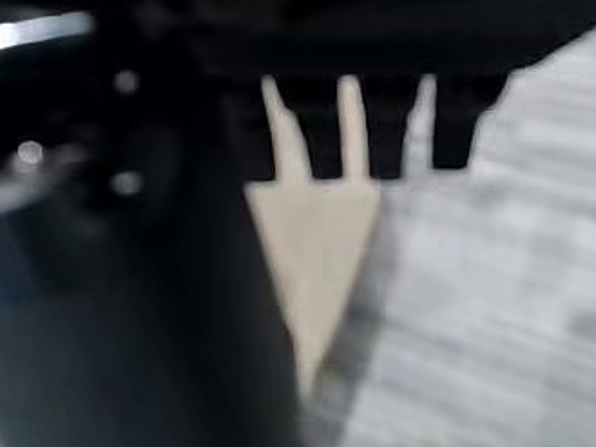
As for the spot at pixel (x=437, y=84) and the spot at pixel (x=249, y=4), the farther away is the spot at pixel (x=437, y=84).
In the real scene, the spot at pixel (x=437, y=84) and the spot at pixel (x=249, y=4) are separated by 5.6 cm, point to point.
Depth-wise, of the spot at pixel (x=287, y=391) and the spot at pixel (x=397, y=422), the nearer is the spot at pixel (x=287, y=391).
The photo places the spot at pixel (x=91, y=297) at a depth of 7.0 cm.
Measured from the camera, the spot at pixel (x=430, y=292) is 65.9 cm away.
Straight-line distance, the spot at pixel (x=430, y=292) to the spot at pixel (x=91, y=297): 62.3 cm.
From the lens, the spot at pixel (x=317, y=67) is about 7.4 cm away.
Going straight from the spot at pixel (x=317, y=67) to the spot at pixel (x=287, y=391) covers 5.7 cm.
